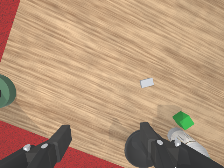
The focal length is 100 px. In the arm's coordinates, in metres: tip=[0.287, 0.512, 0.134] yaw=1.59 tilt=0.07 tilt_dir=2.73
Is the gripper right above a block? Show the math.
Block: at (146, 82)
Spot straight below the gripper: (107, 97)
Gap right in the image ≈ 0.106 m
Gap up in the image ≈ 0.038 m
Image right, in the arm's axes = (cos(yaw), sin(yaw)) = (cos(1.59), sin(1.59)) = (-0.019, 1.000)
Image up, in the arm's axes = (-sin(yaw), cos(yaw)) = (-1.000, -0.019)
Move = gap right * image right + gap up * image up = 0.106 * (-0.019, 1.000) + 0.038 * (-1.000, -0.019) = (-0.040, 0.105) m
New position = tip + move = (0.287, 0.512) + (-0.040, 0.105) = (0.247, 0.617) m
Distance to move = sqrt((-0.040)^2 + 0.105^2) = 0.112 m
Lined up (within 0.02 m)? 0.112 >= 0.02, so no
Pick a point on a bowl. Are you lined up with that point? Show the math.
Bowl: at (136, 151)
Spot straight below the gripper: (107, 97)
Gap right in the image ≈ 0.079 m
Gap up in the image ≈ -0.165 m
Image right, in the arm's axes = (cos(yaw), sin(yaw)) = (cos(1.59), sin(1.59)) = (-0.019, 1.000)
Image up, in the arm's axes = (-sin(yaw), cos(yaw)) = (-1.000, -0.019)
Move = gap right * image right + gap up * image up = 0.079 * (-0.019, 1.000) + (-0.165) * (-1.000, -0.019) = (0.163, 0.082) m
New position = tip + move = (0.287, 0.512) + (0.163, 0.082) = (0.450, 0.594) m
Distance to move = sqrt(0.163^2 + 0.082^2) = 0.182 m
Lined up (within 0.02 m)? 0.182 >= 0.02, so no
